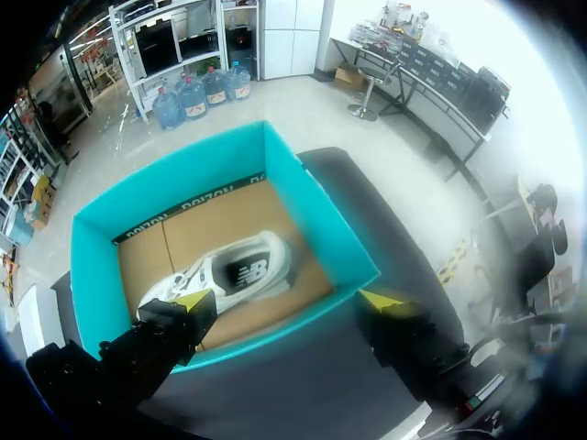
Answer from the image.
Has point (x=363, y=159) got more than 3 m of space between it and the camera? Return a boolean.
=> false
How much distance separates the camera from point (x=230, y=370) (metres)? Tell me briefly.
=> From the viewpoint of this photo, point (x=230, y=370) is 0.249 m away.
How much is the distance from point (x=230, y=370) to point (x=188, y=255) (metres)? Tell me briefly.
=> The real-world distance between point (x=230, y=370) and point (x=188, y=255) is approximately 0.228 m.
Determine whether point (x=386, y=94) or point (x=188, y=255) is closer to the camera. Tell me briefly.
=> Depth-wise, of point (x=386, y=94) and point (x=188, y=255), the nearer is point (x=188, y=255).
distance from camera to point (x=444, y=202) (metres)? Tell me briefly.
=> Point (x=444, y=202) has a depth from the camera of 1.442 m.
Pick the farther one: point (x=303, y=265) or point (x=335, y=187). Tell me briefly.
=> For point (x=303, y=265) versus point (x=335, y=187), the deeper object is point (x=335, y=187).
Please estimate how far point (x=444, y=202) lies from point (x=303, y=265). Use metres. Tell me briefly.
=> Straight-line distance, point (x=444, y=202) to point (x=303, y=265): 1.901 m.
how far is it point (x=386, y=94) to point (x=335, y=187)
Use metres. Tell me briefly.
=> Taking depth into account, point (x=386, y=94) and point (x=335, y=187) are 2.863 m apart.
